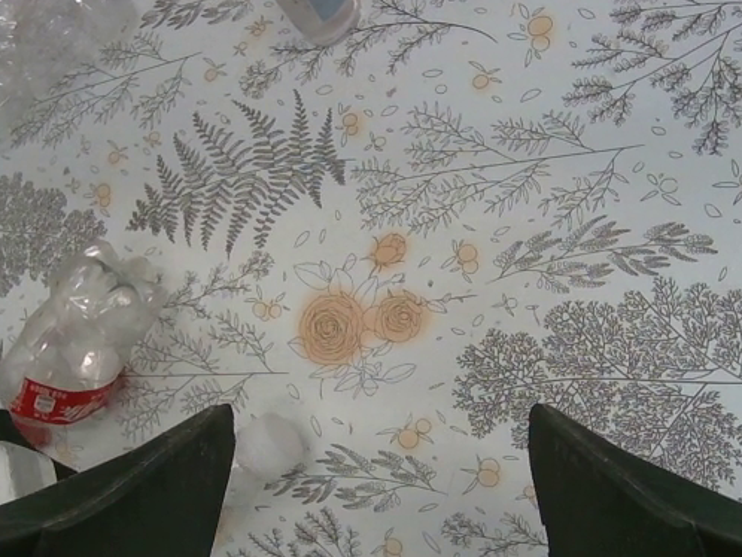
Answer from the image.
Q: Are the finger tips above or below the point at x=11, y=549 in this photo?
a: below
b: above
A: b
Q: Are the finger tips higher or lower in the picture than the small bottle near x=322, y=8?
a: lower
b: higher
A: a
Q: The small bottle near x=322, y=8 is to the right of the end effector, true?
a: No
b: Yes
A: a
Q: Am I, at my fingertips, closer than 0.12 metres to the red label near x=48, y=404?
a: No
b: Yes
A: a
